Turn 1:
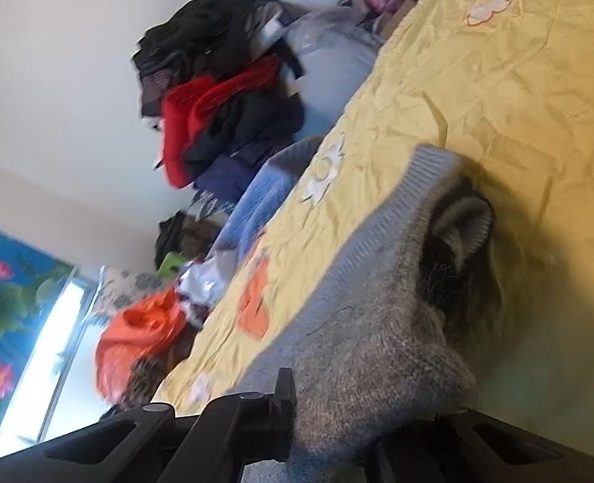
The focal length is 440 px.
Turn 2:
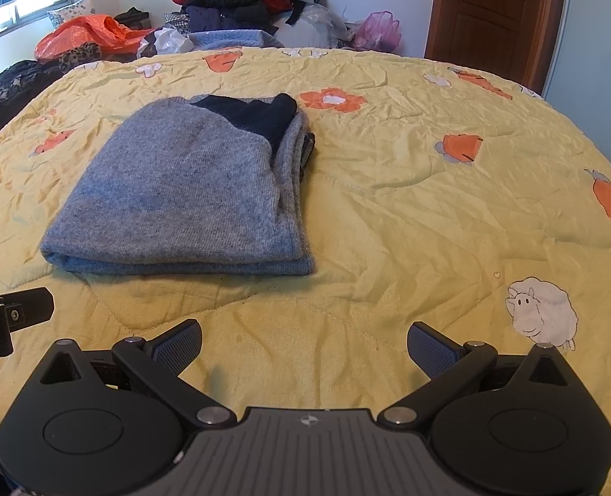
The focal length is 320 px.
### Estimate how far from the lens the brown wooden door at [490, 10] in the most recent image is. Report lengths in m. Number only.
1.52

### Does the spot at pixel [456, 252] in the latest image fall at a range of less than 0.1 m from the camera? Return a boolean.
False

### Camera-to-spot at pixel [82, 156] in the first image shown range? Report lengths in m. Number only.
2.62

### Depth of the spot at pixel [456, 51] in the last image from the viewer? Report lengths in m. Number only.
1.84

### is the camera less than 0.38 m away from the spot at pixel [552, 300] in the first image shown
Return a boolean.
True

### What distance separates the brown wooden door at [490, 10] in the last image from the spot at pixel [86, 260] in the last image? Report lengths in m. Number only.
2.65

